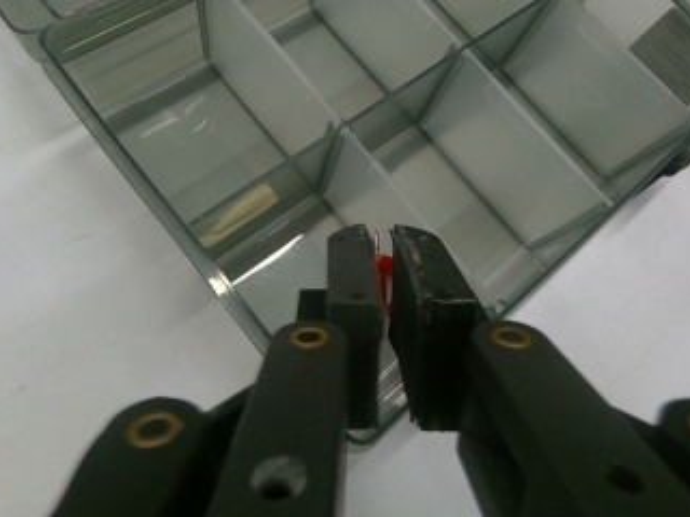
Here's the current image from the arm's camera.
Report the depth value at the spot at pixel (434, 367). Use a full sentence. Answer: The spot at pixel (434, 367) sits 8.0 centimeters from the camera.
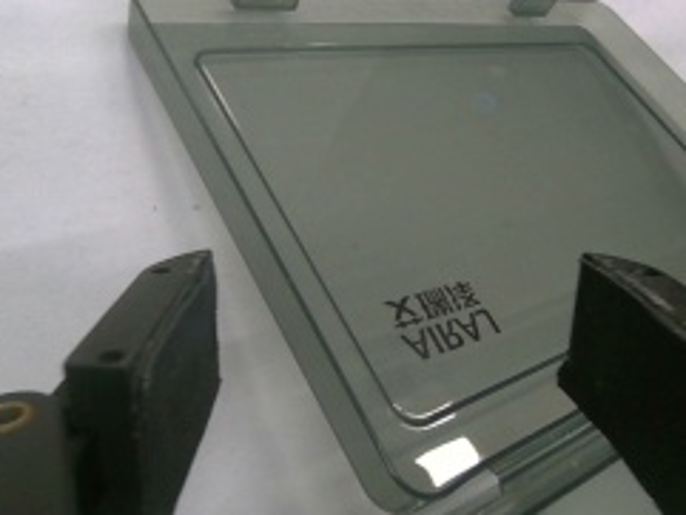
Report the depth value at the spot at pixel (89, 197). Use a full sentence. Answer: The spot at pixel (89, 197) sits 13.3 centimeters from the camera.
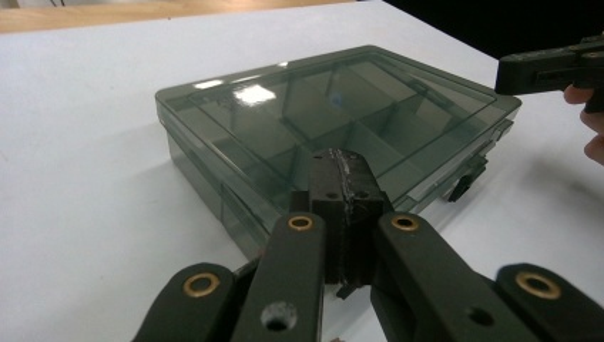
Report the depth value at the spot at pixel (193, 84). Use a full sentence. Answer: The spot at pixel (193, 84) sits 18.2 centimeters from the camera.
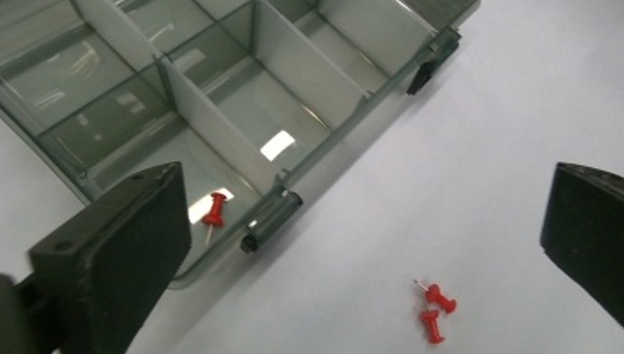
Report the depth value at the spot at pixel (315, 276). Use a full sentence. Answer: The spot at pixel (315, 276) sits 16.4 centimeters from the camera.
